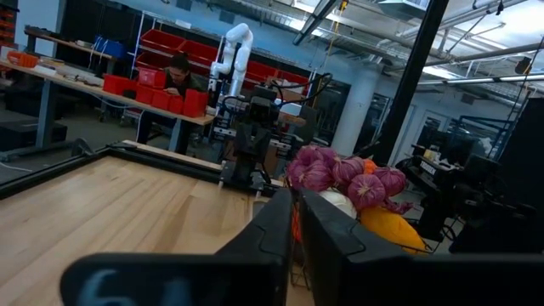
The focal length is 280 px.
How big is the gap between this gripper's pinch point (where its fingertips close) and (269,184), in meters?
0.718

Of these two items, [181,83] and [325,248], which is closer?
[325,248]

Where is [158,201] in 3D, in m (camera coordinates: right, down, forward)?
(-0.240, 0.095, 0.572)

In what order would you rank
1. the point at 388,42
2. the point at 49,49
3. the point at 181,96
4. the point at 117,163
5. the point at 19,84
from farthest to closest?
the point at 388,42, the point at 49,49, the point at 19,84, the point at 181,96, the point at 117,163

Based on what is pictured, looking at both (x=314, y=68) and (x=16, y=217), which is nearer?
(x=16, y=217)

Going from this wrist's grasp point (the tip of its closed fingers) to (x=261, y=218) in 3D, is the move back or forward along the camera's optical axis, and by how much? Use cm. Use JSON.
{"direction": "back", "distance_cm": 3.2}

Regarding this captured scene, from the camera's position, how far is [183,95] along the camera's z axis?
2242mm

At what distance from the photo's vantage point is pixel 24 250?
1.137ft

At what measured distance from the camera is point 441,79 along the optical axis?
531.0cm

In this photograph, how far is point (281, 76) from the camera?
4304 millimetres

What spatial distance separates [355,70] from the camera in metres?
5.498

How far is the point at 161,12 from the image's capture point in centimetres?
453.0

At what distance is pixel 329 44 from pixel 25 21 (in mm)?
4757

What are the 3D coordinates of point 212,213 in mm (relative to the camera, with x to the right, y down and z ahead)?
(-131, 125, 594)

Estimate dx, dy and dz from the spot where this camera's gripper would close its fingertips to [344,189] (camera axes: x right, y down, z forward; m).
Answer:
(0.098, 0.033, 0.312)

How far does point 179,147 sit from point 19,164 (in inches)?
50.03

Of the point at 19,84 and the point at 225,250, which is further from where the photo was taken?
the point at 19,84

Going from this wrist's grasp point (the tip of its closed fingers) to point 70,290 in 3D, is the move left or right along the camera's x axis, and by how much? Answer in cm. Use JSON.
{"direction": "left", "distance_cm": 3.7}

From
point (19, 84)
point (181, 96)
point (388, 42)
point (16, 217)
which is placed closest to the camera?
point (16, 217)

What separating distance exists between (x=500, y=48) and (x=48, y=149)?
19.862 ft

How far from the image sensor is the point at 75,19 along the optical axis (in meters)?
4.034

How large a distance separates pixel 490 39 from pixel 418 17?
129.5 centimetres

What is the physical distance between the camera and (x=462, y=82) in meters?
5.091

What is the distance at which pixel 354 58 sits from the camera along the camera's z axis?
5.471 metres

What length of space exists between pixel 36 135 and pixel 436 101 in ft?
20.531

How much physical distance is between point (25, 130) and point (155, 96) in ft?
4.521

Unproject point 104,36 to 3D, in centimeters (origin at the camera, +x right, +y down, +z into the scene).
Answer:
(-255.6, -180.1, 410.5)
